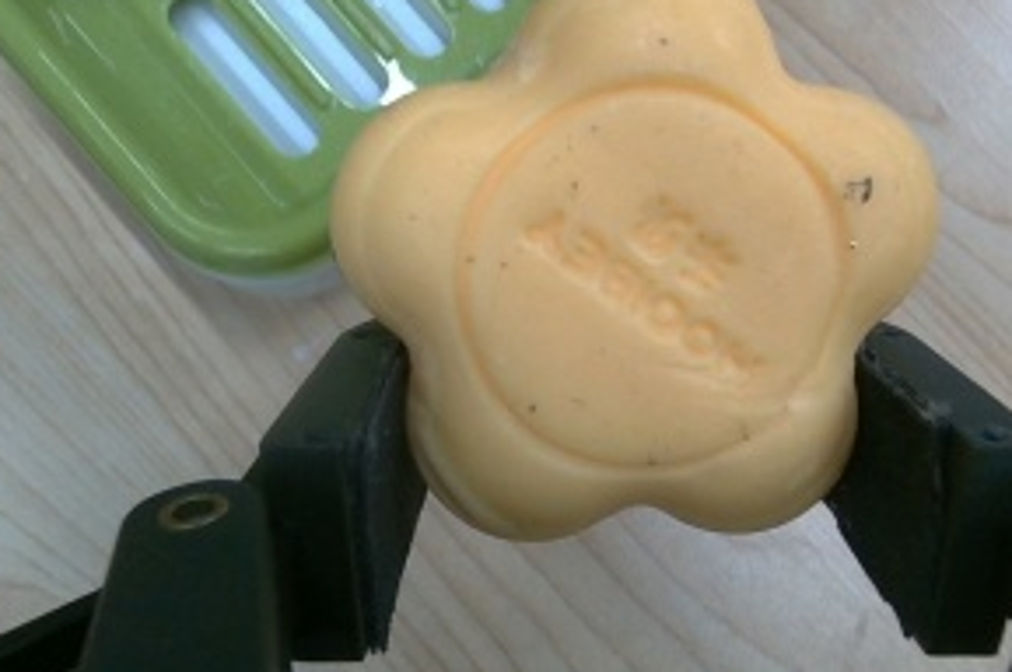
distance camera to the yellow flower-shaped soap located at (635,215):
7 cm.
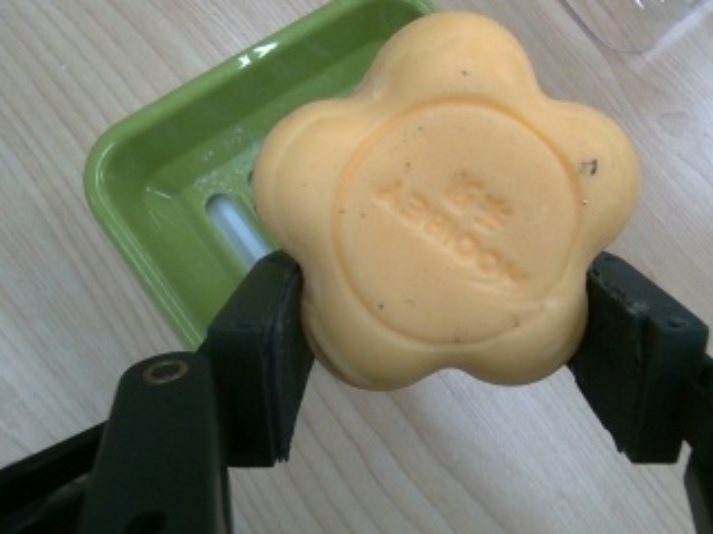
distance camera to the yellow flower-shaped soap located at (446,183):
7 cm.
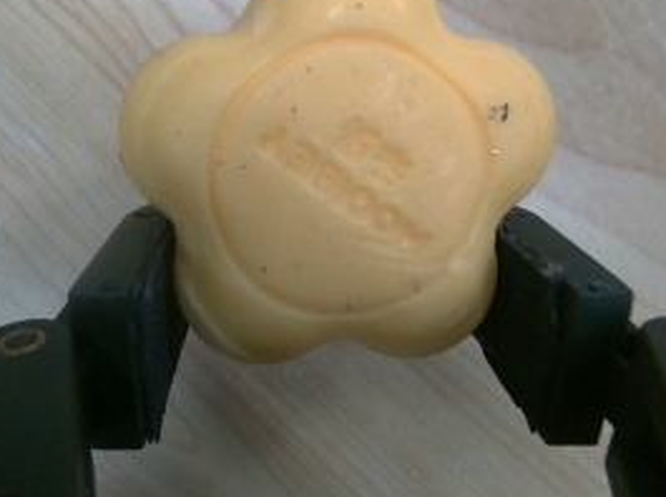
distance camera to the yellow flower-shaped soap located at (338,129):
6 cm.
